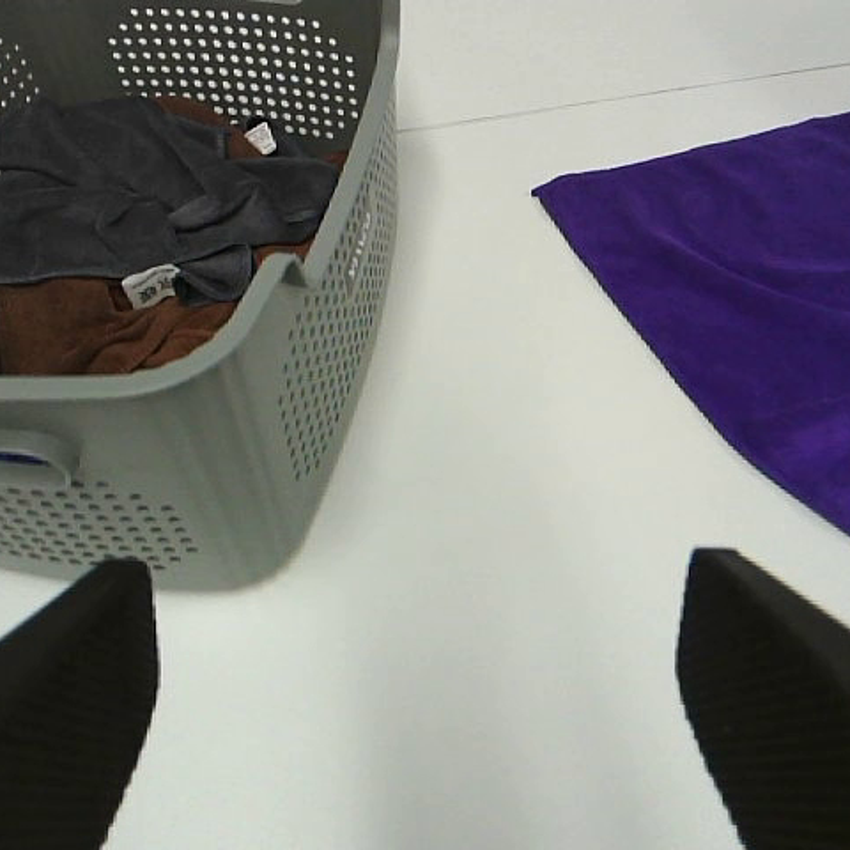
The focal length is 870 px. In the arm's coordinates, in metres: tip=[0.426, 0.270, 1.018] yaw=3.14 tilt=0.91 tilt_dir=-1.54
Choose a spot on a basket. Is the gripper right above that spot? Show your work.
Basket: at (190, 464)
Where the gripper would land: (426, 824)
Offset right in the picture ≈ -0.089 m
Offset up in the picture ≈ 0.111 m
Picture right, in the arm's axes = (cos(yaw), sin(yaw)) = (cos(3.14), sin(3.14)) = (-1.000, 0.002)
Picture up, in the arm's axes = (-sin(yaw), cos(yaw)) = (-0.002, -1.000)
Move = offset right × picture right + offset up × picture up = -0.089 × (-1.000, 0.002) + 0.111 × (-0.002, -1.000) = (0.089, -0.111) m
Goal = tip + move = (0.426, 0.270) + (0.089, -0.111) = (0.515, 0.159) m
Distance to move = √(0.089² + (-0.111)²) = 0.142 m
Lined up (within 0.02 m)? 0.142 ≥ 0.02, so no
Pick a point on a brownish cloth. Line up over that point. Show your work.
Brownish cloth: at (59, 326)
Where the gripper would land: (426, 824)
Offset right in the picture ≈ -0.192 m
Offset up in the picture ≈ 0.230 m
Picture right, in the arm's axes = (cos(yaw), sin(yaw)) = (cos(3.14), sin(3.14)) = (-1.000, 0.002)
Picture up, in the arm's axes = (-sin(yaw), cos(yaw)) = (-0.002, -1.000)
Move = offset right × picture right + offset up × picture up = -0.192 × (-1.000, 0.002) + 0.230 × (-0.002, -1.000) = (0.192, -0.230) m
Goal = tip + move = (0.426, 0.270) + (0.192, -0.230) = (0.618, 0.040) m
Distance to move = √(0.192² + (-0.230)²) = 0.300 m
Already lined up (within 0.02 m)? 0.300 ≥ 0.02, so no
